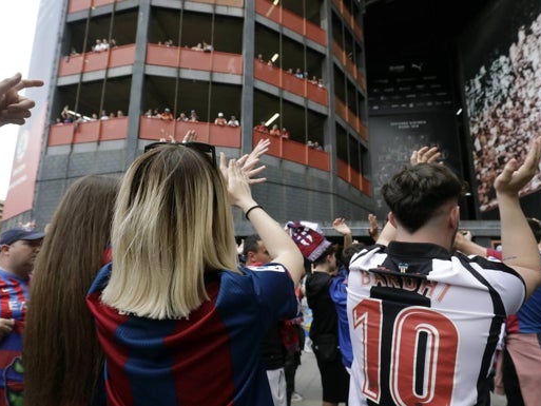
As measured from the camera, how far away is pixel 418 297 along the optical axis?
5.31ft

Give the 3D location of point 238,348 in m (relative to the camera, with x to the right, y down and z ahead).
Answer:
(-0.11, 0.50, 1.24)

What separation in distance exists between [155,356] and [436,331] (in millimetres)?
1154

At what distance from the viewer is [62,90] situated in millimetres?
16862

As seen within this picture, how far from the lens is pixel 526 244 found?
5.20 feet

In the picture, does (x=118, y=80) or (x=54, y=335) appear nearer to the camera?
(x=54, y=335)

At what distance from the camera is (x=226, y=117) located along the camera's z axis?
19682 millimetres

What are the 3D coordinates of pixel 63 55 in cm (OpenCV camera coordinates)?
(-962, -688, 1705)

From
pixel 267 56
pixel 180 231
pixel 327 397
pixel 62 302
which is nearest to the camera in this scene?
pixel 180 231

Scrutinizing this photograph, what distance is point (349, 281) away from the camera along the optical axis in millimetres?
1950

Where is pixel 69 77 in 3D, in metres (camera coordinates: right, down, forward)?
(-9.08, -5.66, 16.51)

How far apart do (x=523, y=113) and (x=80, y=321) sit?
26.1 m

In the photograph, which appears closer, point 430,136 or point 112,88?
point 112,88

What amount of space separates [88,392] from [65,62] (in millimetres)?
19034

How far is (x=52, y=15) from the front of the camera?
18.3 metres

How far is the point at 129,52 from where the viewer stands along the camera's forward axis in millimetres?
16198

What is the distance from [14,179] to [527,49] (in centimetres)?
2897

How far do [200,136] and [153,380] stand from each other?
15056 mm

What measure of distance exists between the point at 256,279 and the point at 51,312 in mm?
854

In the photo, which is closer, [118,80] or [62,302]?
[62,302]

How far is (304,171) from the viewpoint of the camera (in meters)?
17.2

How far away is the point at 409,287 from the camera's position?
165cm

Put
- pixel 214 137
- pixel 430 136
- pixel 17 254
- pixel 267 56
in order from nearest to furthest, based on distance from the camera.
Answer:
pixel 17 254 < pixel 214 137 < pixel 267 56 < pixel 430 136
